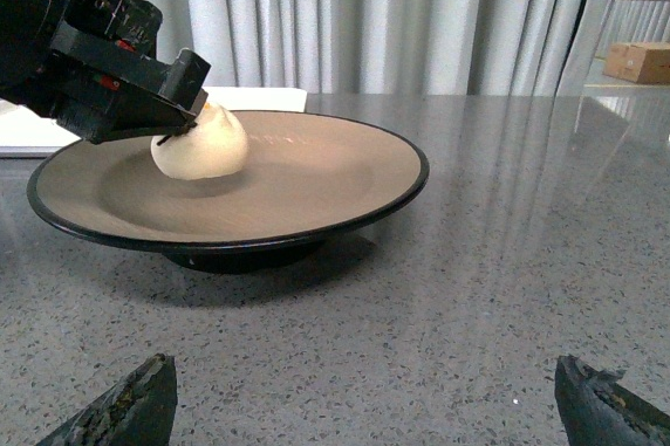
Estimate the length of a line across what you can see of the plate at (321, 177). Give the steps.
True span ≈ 19.7 cm
Edges: (57, 226), (425, 156)
Span in the image = sqrt((425 - 57)^2 + (226 - 156)^2) = 375 px
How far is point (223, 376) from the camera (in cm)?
18.8
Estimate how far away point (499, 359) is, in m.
0.196
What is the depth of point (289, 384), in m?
0.184
